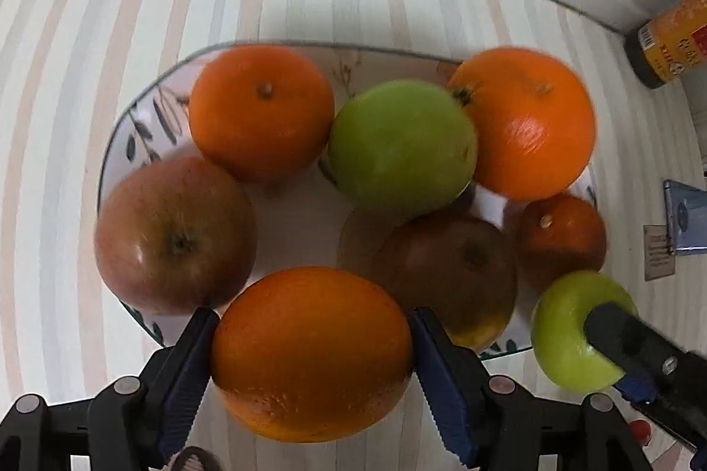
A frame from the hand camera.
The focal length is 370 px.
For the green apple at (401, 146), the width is 5.7 cm.
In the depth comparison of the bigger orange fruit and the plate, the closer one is the bigger orange fruit.
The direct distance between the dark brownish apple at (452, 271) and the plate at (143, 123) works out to 15.1 cm.
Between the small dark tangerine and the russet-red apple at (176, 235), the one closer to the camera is the russet-red apple.
